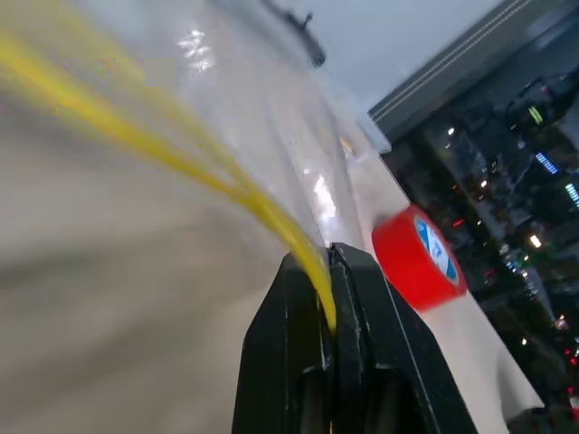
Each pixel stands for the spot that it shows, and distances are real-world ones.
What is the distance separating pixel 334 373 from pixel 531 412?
44.7 cm

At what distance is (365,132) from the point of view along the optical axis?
0.545 m

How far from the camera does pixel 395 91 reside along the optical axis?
2.614 feet

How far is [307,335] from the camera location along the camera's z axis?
0.061 m

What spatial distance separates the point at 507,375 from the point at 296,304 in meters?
0.531

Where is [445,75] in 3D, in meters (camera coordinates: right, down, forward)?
(0.343, -0.309, 0.753)

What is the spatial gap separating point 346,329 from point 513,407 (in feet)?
1.608

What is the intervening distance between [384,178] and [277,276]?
21.53 inches

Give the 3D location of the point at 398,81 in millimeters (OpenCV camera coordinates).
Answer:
(252, -307, 786)

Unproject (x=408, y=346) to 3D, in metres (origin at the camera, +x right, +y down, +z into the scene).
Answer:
(0.021, 0.022, 0.060)

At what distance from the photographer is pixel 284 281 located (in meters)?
0.071

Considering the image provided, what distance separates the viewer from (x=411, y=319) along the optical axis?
0.216 ft

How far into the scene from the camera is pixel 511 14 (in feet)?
2.236

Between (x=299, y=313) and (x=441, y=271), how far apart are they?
31.5 centimetres

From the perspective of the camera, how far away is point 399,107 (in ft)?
2.620

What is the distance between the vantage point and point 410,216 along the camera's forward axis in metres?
0.368

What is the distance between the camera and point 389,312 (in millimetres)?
66

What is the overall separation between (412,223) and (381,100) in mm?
538
